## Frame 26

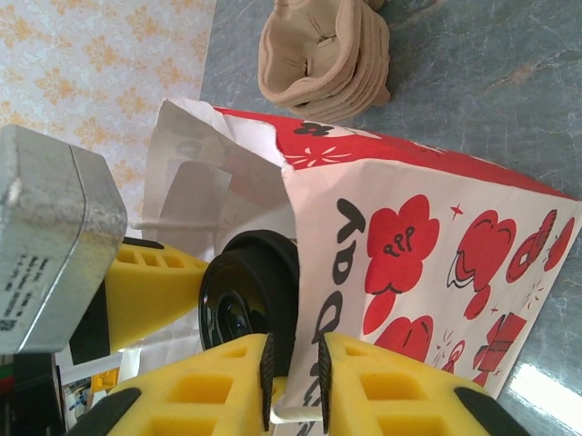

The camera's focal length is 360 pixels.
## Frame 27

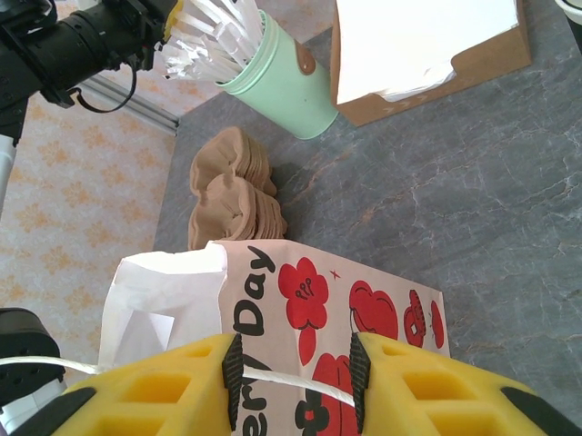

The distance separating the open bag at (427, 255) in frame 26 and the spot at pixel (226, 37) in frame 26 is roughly 0.592 meters.
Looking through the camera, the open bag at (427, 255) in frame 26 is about 0.141 meters away.
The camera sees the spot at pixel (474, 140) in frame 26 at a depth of 0.311 meters.
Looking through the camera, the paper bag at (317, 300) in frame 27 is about 0.198 meters away.
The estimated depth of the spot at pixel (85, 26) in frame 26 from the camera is 0.594 meters.
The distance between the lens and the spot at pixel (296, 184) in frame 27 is 0.530 meters.
